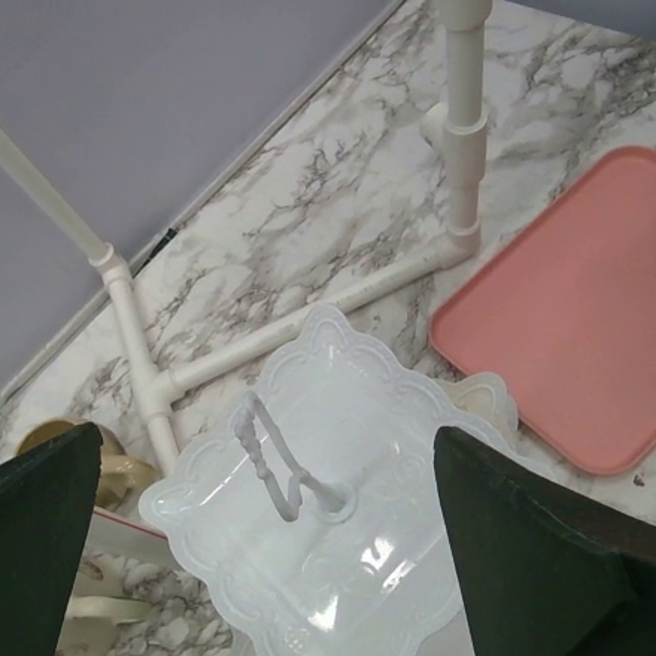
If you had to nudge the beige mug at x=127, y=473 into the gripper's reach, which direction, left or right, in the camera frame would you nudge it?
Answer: right
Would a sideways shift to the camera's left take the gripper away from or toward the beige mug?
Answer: toward
